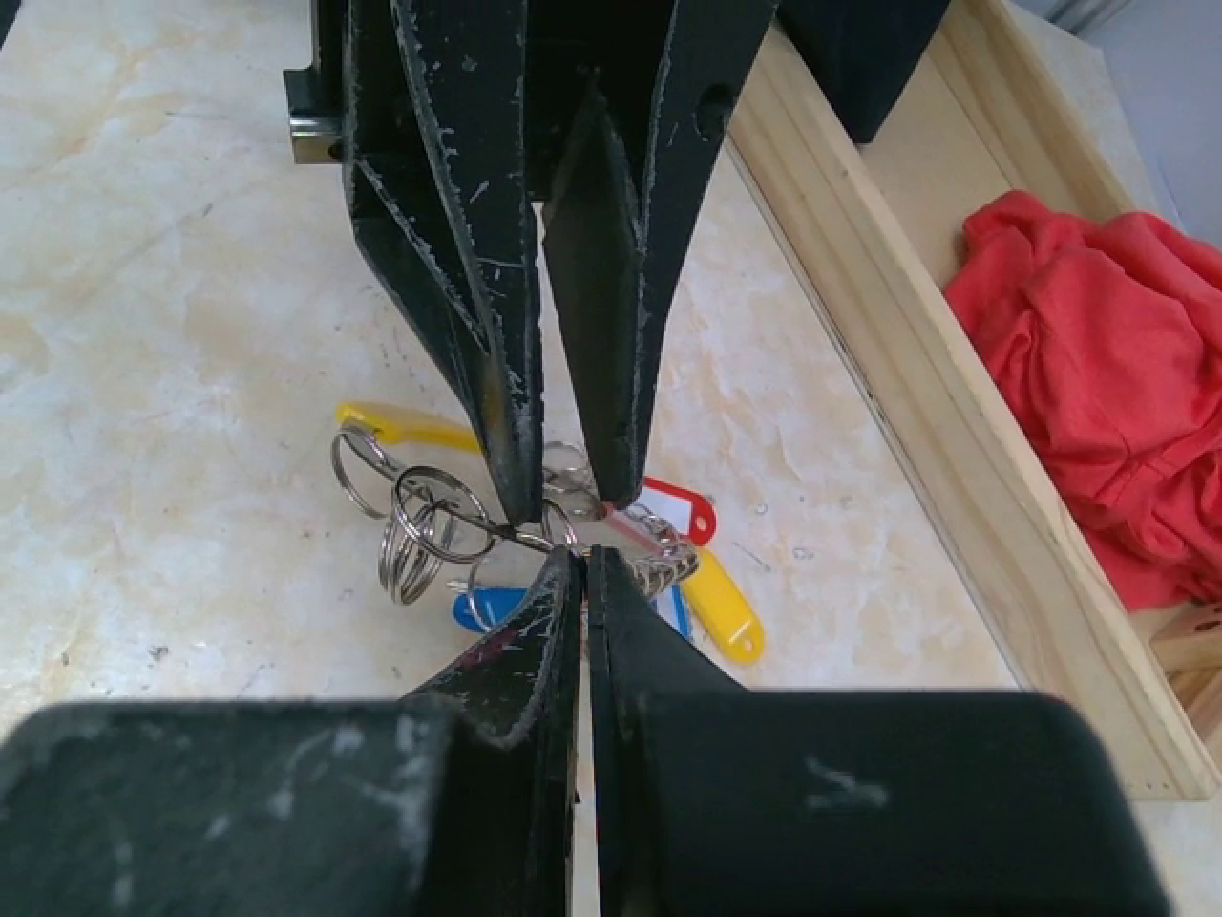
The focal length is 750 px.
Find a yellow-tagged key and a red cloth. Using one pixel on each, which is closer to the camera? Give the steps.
Yellow-tagged key: pixel (715, 600), depth ≈ 27.6 cm
Red cloth: pixel (1093, 323), depth ≈ 32.9 cm
Depths: 27.6 < 32.9
Closer: yellow-tagged key
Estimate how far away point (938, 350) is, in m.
0.321
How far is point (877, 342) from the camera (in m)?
0.345
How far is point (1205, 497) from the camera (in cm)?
33.3
